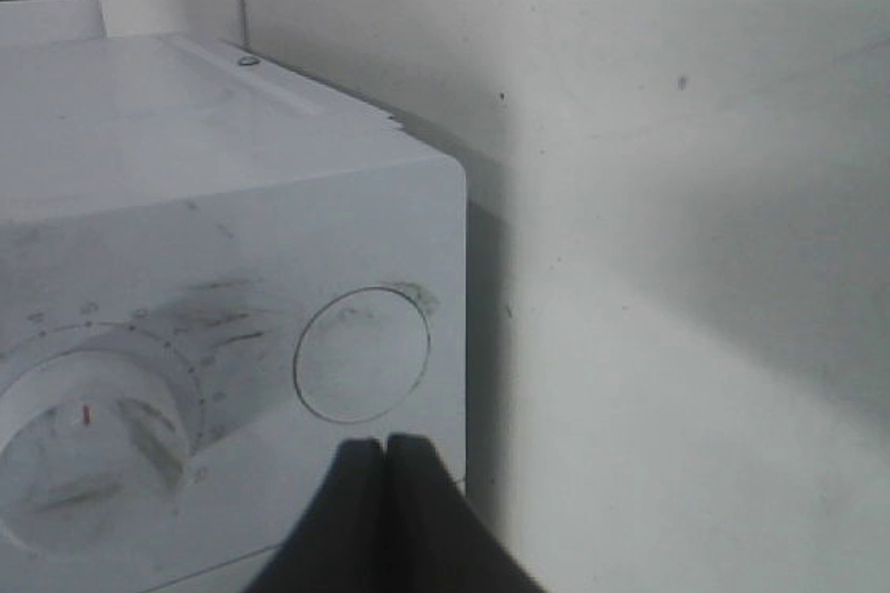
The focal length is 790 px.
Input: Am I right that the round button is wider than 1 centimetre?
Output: yes
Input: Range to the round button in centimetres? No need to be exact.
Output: 19 centimetres
